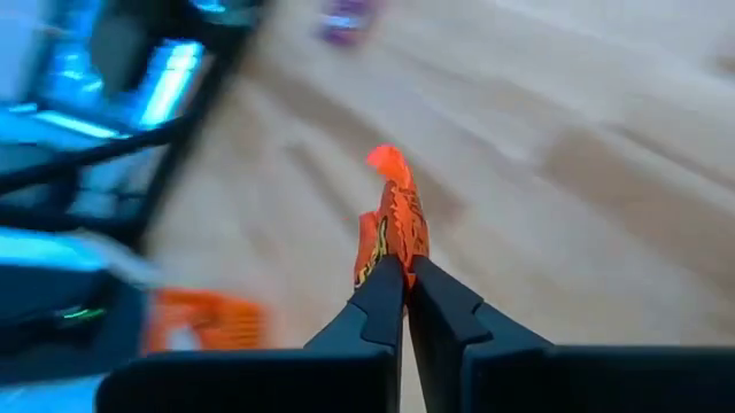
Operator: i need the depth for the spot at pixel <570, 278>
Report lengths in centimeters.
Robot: 21.8 cm
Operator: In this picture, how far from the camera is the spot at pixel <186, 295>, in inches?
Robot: 15.3 in
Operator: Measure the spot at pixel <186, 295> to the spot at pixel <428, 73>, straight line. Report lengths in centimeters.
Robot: 32.7 cm
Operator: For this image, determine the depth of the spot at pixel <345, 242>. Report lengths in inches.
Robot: 13.3 in
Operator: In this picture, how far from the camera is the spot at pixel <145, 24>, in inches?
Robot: 18.8 in
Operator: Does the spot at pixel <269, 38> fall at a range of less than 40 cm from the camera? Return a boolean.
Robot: False
